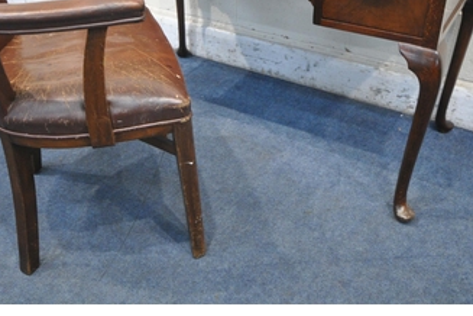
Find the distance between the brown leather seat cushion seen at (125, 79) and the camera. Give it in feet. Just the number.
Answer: 5.7
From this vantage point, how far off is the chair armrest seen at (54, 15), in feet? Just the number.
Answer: 5.1
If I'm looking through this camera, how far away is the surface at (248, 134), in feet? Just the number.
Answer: 7.8
